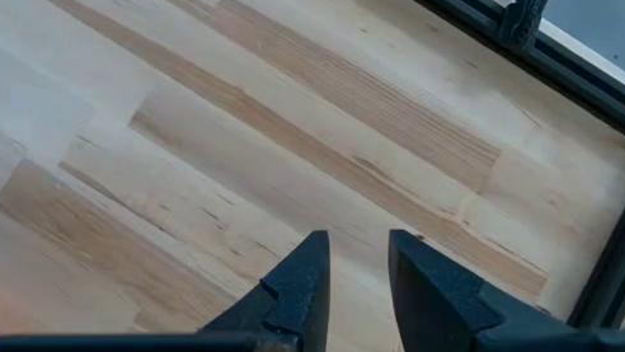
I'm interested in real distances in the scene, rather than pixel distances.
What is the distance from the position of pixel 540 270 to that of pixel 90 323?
30.9cm

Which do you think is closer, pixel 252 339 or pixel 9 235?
pixel 252 339

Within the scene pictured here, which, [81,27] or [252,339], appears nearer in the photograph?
[252,339]

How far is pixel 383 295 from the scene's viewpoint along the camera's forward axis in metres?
0.281

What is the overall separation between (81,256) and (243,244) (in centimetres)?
10.5

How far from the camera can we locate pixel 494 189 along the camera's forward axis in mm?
290

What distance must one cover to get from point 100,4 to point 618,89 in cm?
36.6

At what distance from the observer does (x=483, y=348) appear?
5.6 cm

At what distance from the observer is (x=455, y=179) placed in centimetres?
29.0

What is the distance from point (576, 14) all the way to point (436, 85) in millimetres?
1223

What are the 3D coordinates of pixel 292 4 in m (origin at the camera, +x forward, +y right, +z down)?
(0.293, -0.014, -0.122)

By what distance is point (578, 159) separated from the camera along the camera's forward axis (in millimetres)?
295

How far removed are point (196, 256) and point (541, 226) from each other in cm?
24.3

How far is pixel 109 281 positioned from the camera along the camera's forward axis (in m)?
0.273

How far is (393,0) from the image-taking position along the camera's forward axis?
297 millimetres

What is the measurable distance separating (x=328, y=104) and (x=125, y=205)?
6.02 inches

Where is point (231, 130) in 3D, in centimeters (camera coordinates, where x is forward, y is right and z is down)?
(28.5, -5.5, -3.1)

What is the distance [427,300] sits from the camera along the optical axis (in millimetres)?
76

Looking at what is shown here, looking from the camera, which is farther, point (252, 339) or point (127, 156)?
point (127, 156)

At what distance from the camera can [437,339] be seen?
2.85 inches

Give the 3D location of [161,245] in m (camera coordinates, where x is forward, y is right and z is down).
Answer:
(0.277, -0.100, 0.047)
